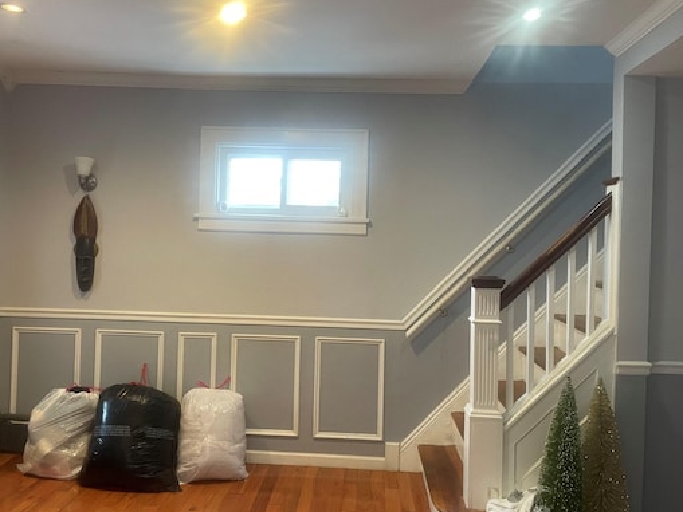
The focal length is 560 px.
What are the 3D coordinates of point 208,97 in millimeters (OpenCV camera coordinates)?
(-860, -1028, 3592)

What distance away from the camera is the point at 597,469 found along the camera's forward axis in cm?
247

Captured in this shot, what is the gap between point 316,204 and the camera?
3.65 metres

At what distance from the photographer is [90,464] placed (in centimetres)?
311

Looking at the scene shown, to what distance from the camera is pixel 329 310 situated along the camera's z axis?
3.60 meters

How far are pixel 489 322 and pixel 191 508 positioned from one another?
182cm

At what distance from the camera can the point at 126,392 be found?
10.8 ft

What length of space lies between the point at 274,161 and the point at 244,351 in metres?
1.25

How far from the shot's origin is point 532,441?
273 centimetres

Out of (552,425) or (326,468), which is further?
(326,468)

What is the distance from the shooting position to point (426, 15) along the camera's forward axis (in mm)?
2526

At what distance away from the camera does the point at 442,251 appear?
141 inches

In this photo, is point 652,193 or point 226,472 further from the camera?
point 226,472

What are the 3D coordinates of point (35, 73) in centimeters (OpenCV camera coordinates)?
(-196, -117, 352)

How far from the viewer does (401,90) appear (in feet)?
11.6

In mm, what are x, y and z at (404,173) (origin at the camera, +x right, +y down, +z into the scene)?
(399, -526, 3587)

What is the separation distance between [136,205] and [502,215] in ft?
7.72

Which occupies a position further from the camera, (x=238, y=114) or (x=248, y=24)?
(x=238, y=114)

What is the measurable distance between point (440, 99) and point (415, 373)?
173cm

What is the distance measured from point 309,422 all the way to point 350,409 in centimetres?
28

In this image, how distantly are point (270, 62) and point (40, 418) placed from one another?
8.13 feet
